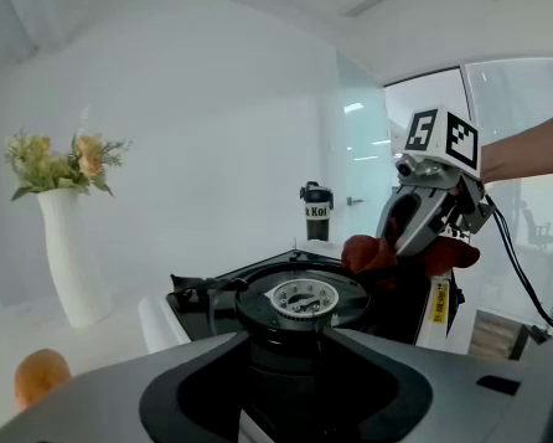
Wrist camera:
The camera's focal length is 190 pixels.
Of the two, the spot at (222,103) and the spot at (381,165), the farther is the spot at (381,165).
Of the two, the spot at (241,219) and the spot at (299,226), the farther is the spot at (299,226).
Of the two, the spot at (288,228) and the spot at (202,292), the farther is the spot at (288,228).
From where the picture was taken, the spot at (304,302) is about 18 cm away.
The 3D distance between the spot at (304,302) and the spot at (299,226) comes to 116 cm.
